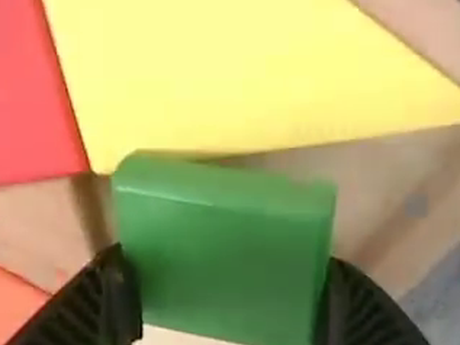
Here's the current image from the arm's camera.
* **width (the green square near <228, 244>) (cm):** 3.4
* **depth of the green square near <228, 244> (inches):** 4.1
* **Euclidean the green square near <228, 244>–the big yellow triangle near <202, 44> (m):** 0.032
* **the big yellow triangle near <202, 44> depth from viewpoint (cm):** 10.4
